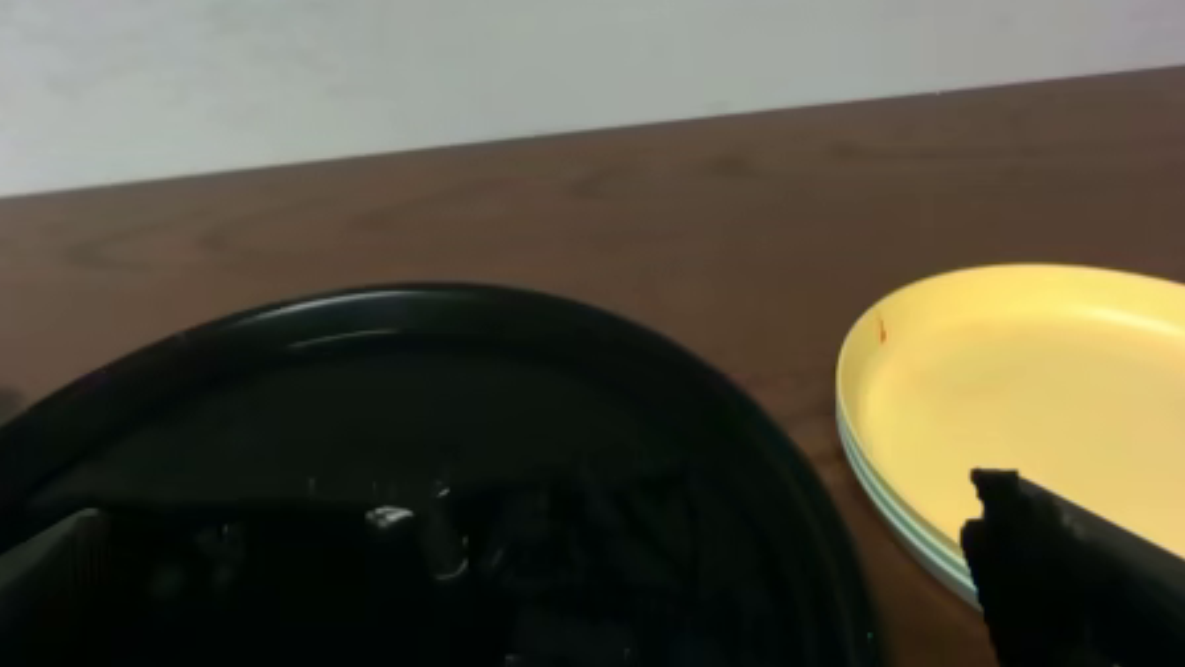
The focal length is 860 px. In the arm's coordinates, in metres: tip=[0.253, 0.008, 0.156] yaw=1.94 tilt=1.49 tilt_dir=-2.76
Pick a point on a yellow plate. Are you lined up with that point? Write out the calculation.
Yellow plate: pixel (1183, 411)
Going straight down, the gripper lands: below the picture
Gap right in the picture ≈ 0.229 m
Gap up in the picture ≈ 0.186 m
Picture right, in the arm's axes = (cos(yaw), sin(yaw)) = (cos(1.94), sin(1.94)) = (-0.361, 0.933)
Picture up, in the arm's axes = (-sin(yaw), cos(yaw)) = (-0.933, -0.361)
Move = gap right · picture right + gap up · picture up = 0.229 · (-0.361, 0.933) + 0.186 · (-0.933, -0.361) = (-0.256, 0.147) m
New position = tip + move = (0.253, 0.008) + (-0.256, 0.147) = (-0.003, 0.155) m
Length of the move = √((-0.256)² + 0.147²) = 0.295 m
Lined up (within 0.02 m)? 0.295 ≥ 0.02, so no
